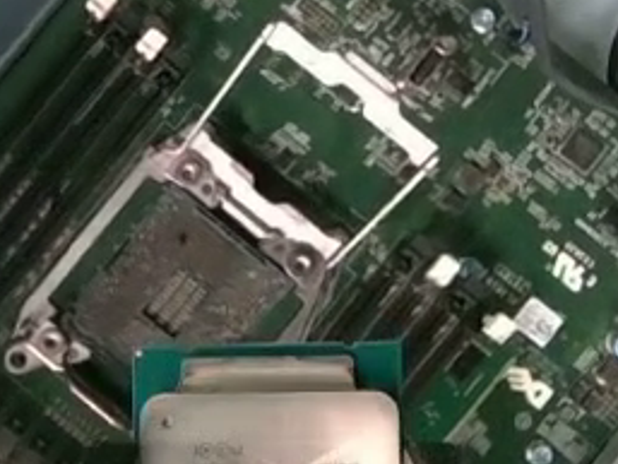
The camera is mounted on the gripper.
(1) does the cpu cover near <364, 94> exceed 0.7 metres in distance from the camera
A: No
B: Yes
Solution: A
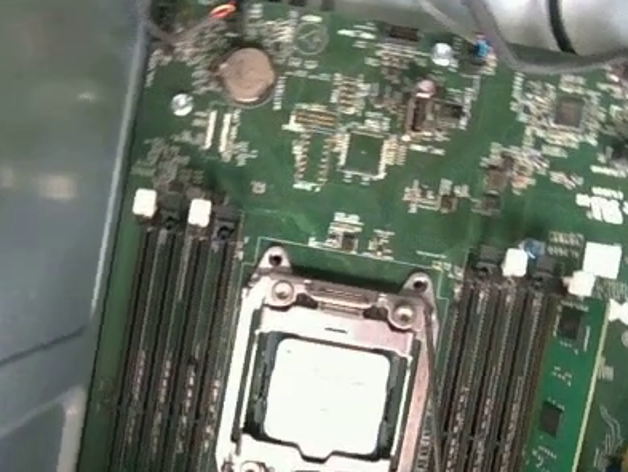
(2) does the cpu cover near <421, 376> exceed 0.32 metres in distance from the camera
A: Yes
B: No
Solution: B
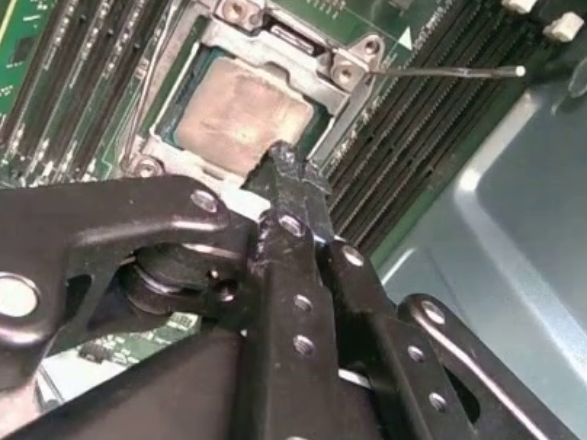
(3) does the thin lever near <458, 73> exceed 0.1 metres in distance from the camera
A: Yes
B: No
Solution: A
